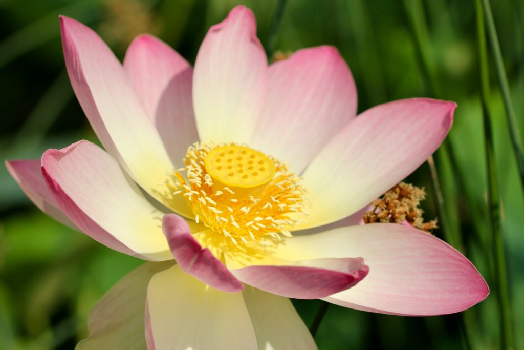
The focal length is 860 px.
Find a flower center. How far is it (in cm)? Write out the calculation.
Location: (241, 192)
Edges: (179, 169), (304, 215)
Size in the image = √((304 - 179)² + (215 - 169)²) = 133 px
Physical size ≈ 5.8 cm
Depth = focal length × physical size / size in the image = 860 × 5.8 / 133 = 37.5 cm
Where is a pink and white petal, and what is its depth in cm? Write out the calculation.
Location: (396, 269)
Edges: (286, 241), (487, 292)
Size in the image = √((487 - 286)² + (292 - 241)²) = 207 px
Physical size ≈ 8.0 cm
Depth = focal length × physical size / size in the image = 860 × 8.0 / 207 = 33.2 cm
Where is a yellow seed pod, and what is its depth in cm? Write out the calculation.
Location: (239, 167)
Edges: (203, 161), (275, 172)
Size in the image = √((275 - 203)² + (172 - 161)²) = 73 px
Physical size ≈ 3.2 cm
Depth = focal length × physical size / size in the image = 860 × 3.2 / 73 = 37.7 cm
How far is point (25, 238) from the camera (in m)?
0.50
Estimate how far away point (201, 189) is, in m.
0.38
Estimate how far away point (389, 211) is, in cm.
34.3
